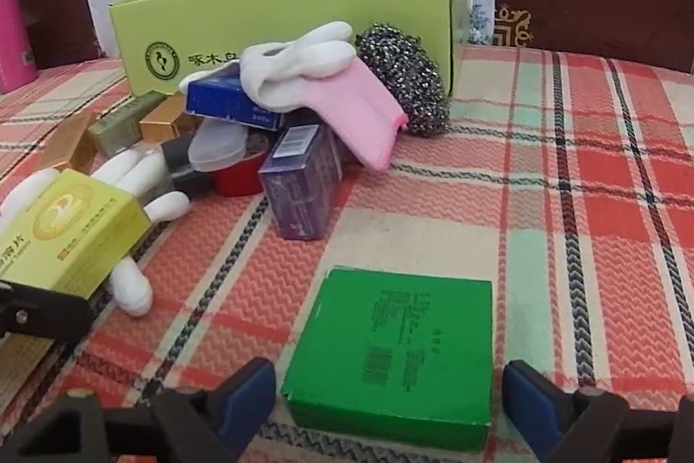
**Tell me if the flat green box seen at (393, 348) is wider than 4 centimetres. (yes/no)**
yes

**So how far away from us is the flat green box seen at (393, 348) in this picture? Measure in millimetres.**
That's 138 millimetres.

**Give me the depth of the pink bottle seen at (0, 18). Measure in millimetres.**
Approximately 441 millimetres.

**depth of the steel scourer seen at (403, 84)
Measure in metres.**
The steel scourer seen at (403, 84) sits about 0.275 metres away.

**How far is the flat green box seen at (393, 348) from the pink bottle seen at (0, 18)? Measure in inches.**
Close to 26.7 inches.

